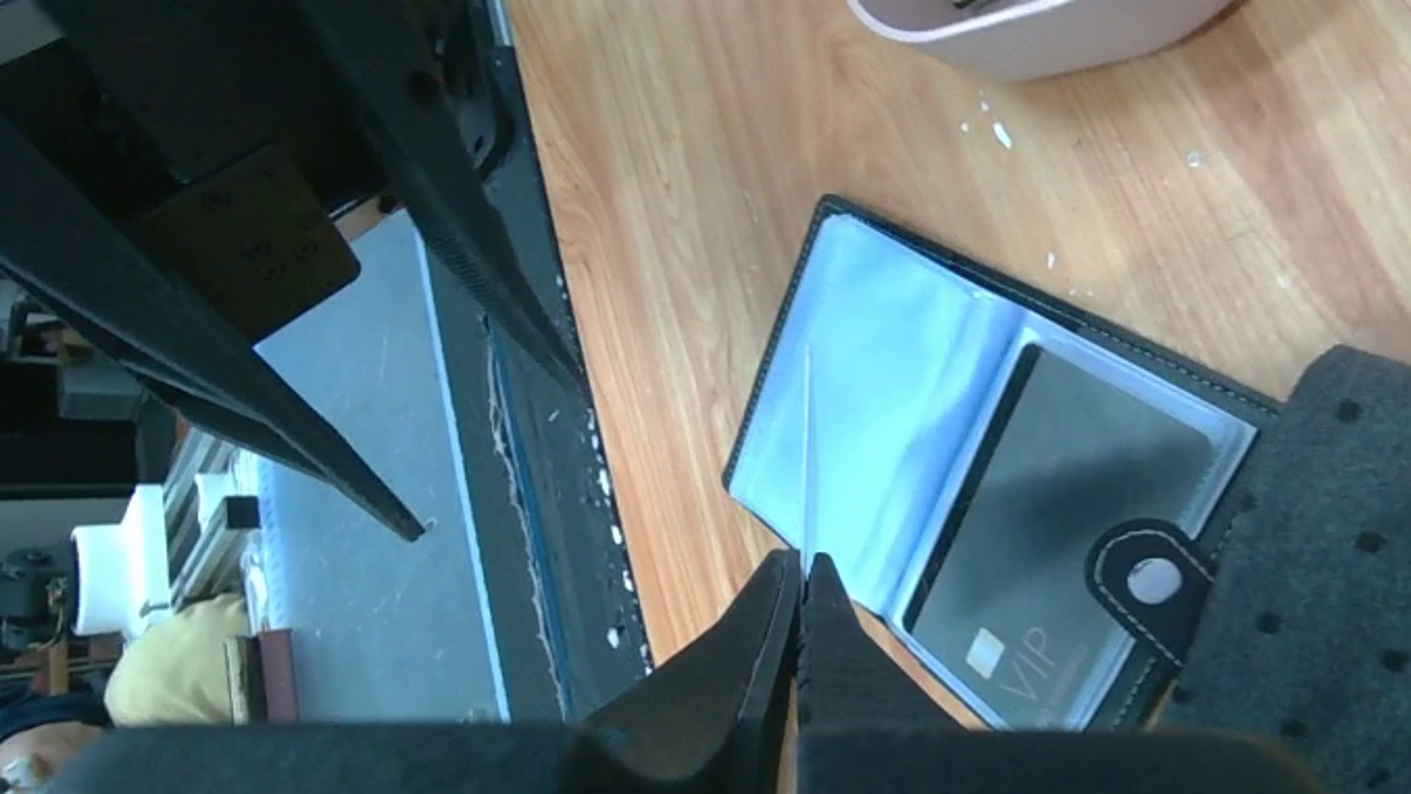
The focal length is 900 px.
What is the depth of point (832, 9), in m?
0.281
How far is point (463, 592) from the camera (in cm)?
45.9
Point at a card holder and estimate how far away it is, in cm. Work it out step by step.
Location: (1018, 430)
Edge pixels: (903, 643), (1062, 301)
Apparent span = √((1062 - 903)² + (643 - 301)²) = 377 px
Real span ≈ 10.0 cm
Depth = focal length × real span / apparent span = 900 × 10.0 / 377 = 23.9 cm
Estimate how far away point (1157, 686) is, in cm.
19.8
